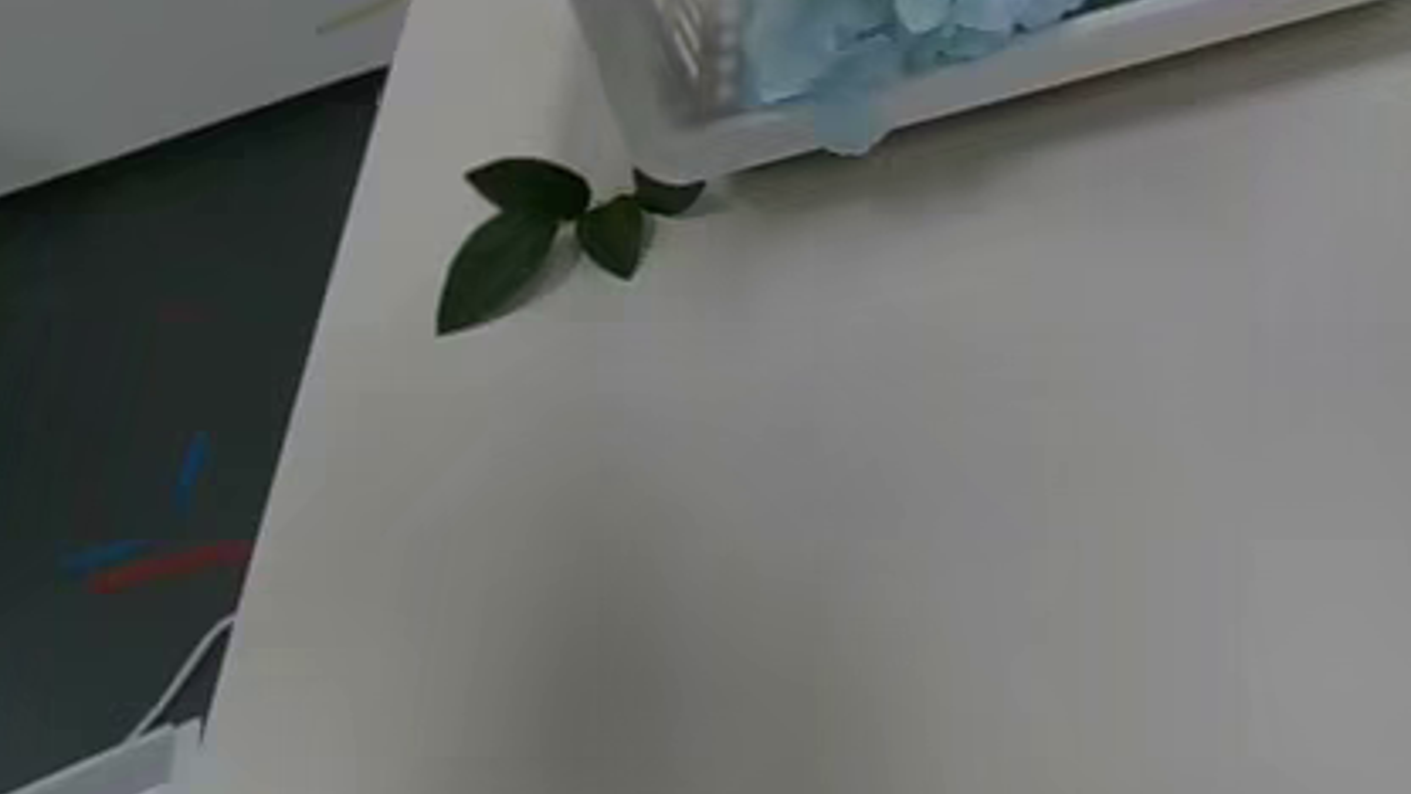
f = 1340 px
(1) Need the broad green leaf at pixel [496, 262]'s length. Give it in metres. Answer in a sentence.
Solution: The physical length of the broad green leaf at pixel [496, 262] comes to roughly 0.072 metres.
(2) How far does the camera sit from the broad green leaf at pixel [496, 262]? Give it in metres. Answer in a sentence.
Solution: The photo places the broad green leaf at pixel [496, 262] at a depth of 0.619 metres.
